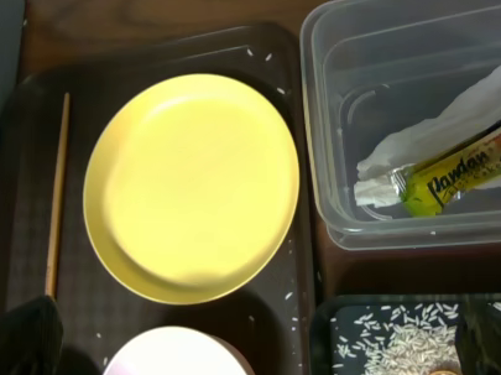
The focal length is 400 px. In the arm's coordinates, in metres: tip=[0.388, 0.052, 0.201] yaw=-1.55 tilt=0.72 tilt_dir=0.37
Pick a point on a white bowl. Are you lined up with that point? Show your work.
White bowl: at (176, 371)
Spot straight below the gripper: (337, 302)
Gap right in the picture ~ -0.123 m
Gap up in the picture ~ -0.054 m
Picture right, in the arm's axes = (cos(yaw), sin(yaw)) = (cos(-1.55), sin(-1.55)) = (0.021, -1.000)
Picture up, in the arm's axes = (-sin(yaw), cos(yaw)) = (1.000, 0.021)
Move = gap right * picture right + gap up * picture up = -0.123 * (0.021, -1.000) + (-0.054) * (1.000, 0.021) = (-0.057, 0.122) m
New position = tip + move = (0.388, 0.052) + (-0.057, 0.122) = (0.331, 0.174) m
Distance to move = sqrt((-0.057)**2 + 0.122**2) = 0.135 m
Lined up (within 0.02 m)? 0.135 >= 0.02, so no
